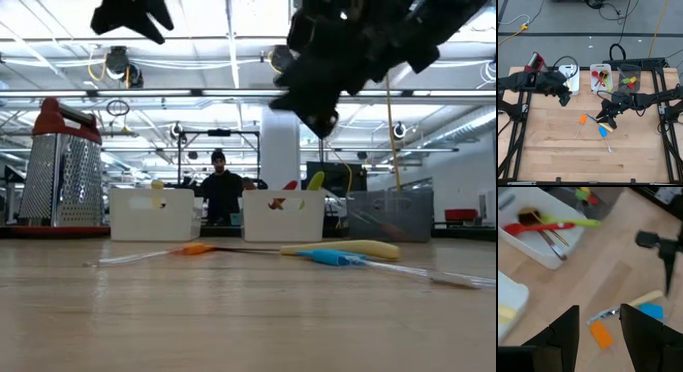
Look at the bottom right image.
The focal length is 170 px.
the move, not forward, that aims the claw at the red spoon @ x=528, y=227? 14.2 centimetres left and 4.1 centimetres up
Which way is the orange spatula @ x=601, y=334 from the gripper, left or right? right
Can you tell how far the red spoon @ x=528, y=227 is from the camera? 39.4 centimetres
